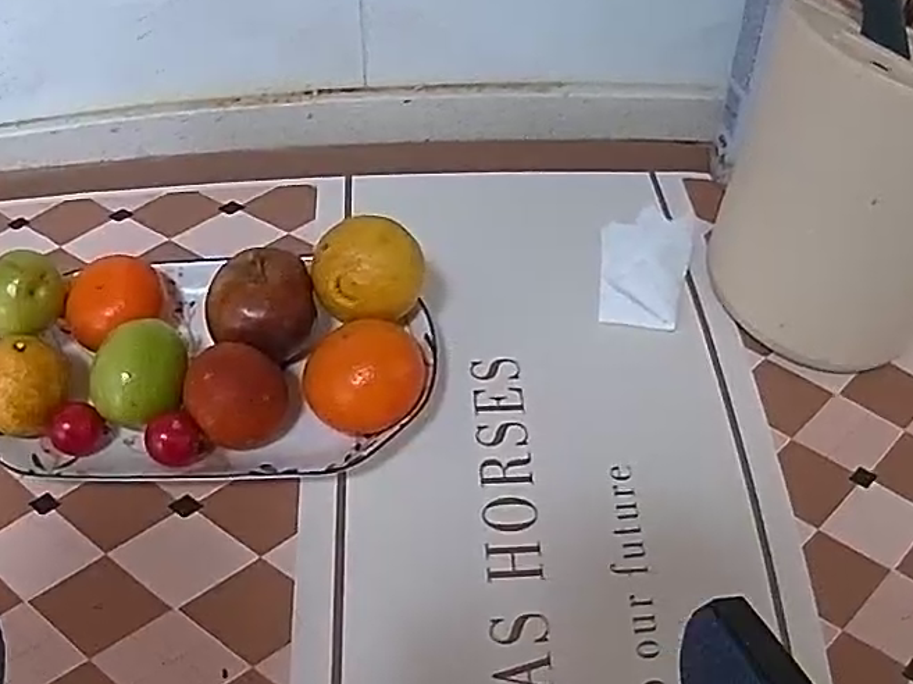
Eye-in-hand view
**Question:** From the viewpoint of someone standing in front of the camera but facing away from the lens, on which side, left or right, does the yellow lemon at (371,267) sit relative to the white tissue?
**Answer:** left

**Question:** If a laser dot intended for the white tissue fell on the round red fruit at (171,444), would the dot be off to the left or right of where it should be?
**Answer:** left

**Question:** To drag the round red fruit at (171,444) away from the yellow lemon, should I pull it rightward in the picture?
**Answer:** no

